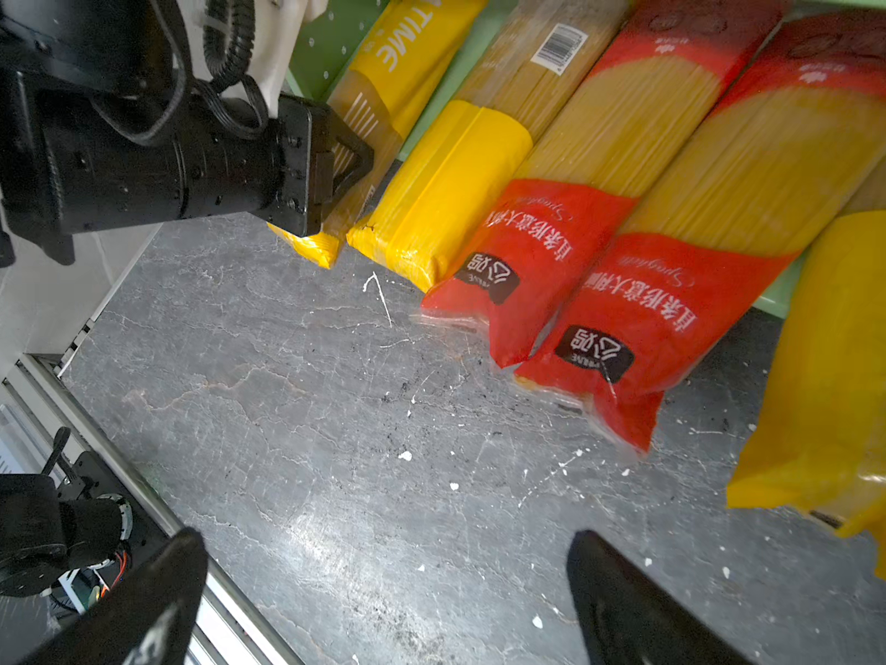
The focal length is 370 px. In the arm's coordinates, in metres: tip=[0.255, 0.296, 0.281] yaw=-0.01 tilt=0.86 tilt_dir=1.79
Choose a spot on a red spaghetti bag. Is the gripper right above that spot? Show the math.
Red spaghetti bag: pixel (686, 45)
Going straight down, the gripper lands at: (468, 506)
Gap right in the image ≈ 0.165 m
Gap up in the image ≈ 0.261 m
Image right, in the arm's axes = (cos(yaw), sin(yaw)) = (cos(-0.01), sin(-0.01)) = (1.000, -0.010)
Image up, in the arm's axes = (-sin(yaw), cos(yaw)) = (0.010, 1.000)
Move = gap right × image right + gap up × image up = 0.165 × (1.000, -0.010) + 0.261 × (0.010, 1.000) = (0.168, 0.259) m
Goal = tip + move = (0.255, 0.296) + (0.168, 0.259) = (0.423, 0.555) m
Length of the move = √(0.168² + 0.259²) = 0.309 m
Lined up (within 0.02 m)? 0.309 ≥ 0.02, so no
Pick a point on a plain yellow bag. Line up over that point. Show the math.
Plain yellow bag: pixel (475, 144)
Going straight down, the gripper lands at: (468, 506)
Gap right in the image ≈ 0.031 m
Gap up in the image ≈ 0.219 m
Image right, in the arm's axes = (cos(yaw), sin(yaw)) = (cos(-0.01), sin(-0.01)) = (1.000, -0.010)
Image up, in the arm's axes = (-sin(yaw), cos(yaw)) = (0.010, 1.000)
Move = gap right × image right + gap up × image up = 0.031 × (1.000, -0.010) + 0.219 × (0.010, 1.000) = (0.033, 0.219) m
Goal = tip + move = (0.255, 0.296) + (0.033, 0.219) = (0.288, 0.515) m
Length of the move = √(0.033² + 0.219²) = 0.221 m
Lined up before moving (within 0.02 m)? 0.221 ≥ 0.02, so no
